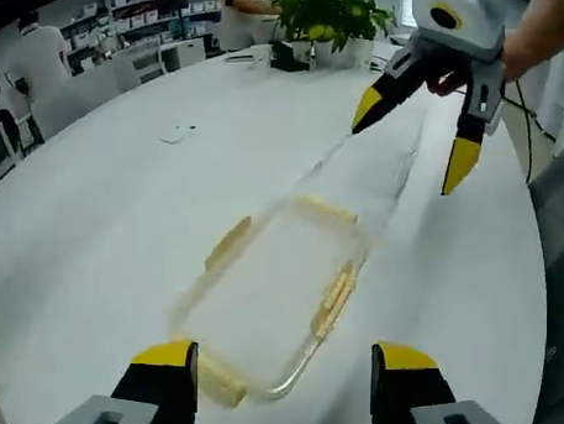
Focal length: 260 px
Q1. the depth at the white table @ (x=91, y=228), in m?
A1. It's about 0.270 metres away.

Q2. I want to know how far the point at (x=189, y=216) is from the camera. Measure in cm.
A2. 27.3 centimetres, roughly.

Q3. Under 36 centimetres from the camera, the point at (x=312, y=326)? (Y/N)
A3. Y

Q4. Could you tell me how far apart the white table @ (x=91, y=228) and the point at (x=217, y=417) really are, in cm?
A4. It's about 27.0 centimetres.

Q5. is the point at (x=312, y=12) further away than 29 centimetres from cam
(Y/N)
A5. Y

